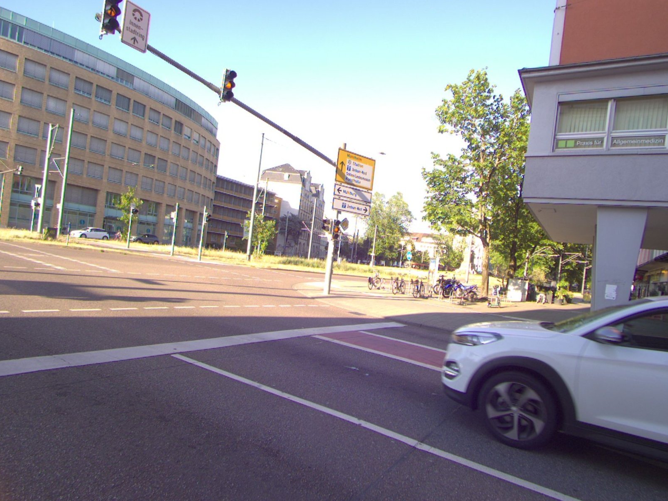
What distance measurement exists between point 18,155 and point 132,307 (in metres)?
59.2

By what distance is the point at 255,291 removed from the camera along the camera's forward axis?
15298mm

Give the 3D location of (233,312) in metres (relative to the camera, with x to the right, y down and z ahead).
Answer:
(-2.34, 1.40, 9.67)

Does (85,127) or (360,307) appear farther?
(85,127)

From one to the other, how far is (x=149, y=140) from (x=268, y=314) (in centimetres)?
6674

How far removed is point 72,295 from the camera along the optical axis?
899cm

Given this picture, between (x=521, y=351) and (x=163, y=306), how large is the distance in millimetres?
7629

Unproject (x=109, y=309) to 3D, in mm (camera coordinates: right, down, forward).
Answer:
(-4245, 1082, 7913)

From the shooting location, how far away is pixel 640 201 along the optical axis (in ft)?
38.5

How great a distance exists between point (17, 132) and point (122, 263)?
48758 mm

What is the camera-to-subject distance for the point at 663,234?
53.5 feet

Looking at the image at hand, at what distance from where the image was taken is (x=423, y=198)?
28116mm

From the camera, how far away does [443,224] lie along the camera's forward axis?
2698cm

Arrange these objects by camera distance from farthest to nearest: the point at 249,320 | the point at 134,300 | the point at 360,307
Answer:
the point at 360,307, the point at 134,300, the point at 249,320

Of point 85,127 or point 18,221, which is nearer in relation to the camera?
point 18,221

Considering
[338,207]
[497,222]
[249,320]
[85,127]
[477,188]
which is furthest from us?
[85,127]

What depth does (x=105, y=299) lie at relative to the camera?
8.91m

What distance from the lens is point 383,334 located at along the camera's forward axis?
963cm

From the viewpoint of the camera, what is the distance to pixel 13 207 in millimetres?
54258

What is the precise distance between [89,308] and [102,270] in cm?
771

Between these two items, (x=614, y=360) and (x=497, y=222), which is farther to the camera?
(x=497, y=222)

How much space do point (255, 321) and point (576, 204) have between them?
34.0 feet

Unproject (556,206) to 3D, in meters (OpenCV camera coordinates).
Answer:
(7.34, -1.39, 13.38)
